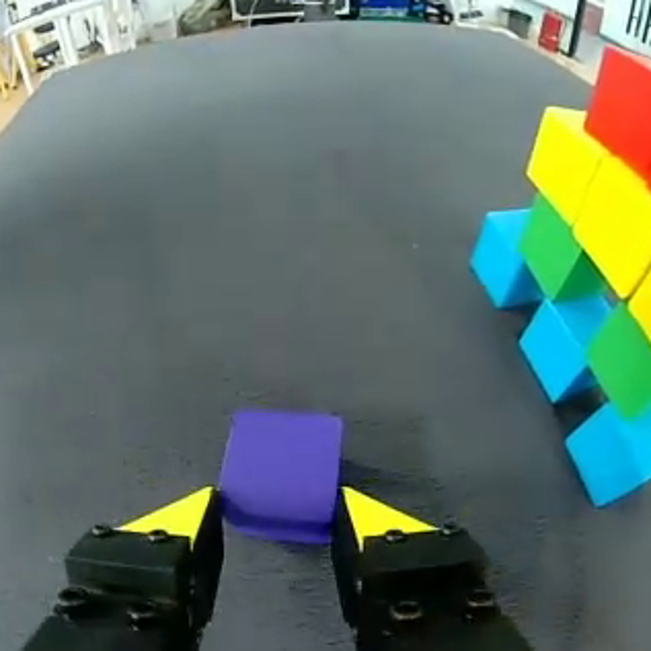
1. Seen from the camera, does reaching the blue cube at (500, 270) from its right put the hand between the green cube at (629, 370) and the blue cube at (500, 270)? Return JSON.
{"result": "yes"}
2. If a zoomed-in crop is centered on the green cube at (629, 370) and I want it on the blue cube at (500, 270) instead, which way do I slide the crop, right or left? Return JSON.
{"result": "left"}
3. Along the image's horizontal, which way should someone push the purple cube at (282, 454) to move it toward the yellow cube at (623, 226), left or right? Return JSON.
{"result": "right"}
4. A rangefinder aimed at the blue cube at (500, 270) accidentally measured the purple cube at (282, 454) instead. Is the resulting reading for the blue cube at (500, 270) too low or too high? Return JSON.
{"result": "too low"}
